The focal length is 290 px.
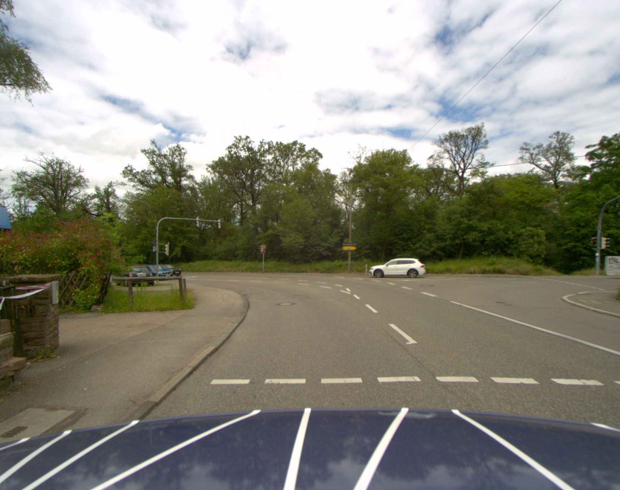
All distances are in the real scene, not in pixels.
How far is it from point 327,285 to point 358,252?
1648 cm

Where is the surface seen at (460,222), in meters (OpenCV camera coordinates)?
(15.12, -2.18, 29.25)

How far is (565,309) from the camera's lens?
9.69 metres

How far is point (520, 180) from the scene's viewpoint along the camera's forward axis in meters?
30.6

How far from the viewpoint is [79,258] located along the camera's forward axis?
303 inches

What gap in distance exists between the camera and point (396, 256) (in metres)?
32.6

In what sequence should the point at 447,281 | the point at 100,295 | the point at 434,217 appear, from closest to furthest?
the point at 100,295 < the point at 447,281 < the point at 434,217

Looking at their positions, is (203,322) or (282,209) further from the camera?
(282,209)

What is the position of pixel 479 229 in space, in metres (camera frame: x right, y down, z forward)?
(16.35, -1.44, 28.07)

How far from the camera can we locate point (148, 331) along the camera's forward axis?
250 inches

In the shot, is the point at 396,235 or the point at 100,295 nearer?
the point at 100,295

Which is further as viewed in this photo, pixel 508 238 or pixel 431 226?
pixel 431 226

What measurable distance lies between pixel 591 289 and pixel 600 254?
1535 centimetres

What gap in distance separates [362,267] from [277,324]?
23.5 metres

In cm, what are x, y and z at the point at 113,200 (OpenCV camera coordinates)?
(-3388, -749, 5004)

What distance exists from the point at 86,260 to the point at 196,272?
33361mm

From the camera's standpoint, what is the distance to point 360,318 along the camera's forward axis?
7998 millimetres

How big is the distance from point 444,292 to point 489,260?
16.8m

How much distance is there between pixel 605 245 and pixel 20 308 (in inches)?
1285

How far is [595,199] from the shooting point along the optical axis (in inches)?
1160

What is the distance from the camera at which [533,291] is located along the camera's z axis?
49.5ft

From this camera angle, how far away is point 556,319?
808cm

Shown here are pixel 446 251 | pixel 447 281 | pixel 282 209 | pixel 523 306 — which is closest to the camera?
pixel 523 306
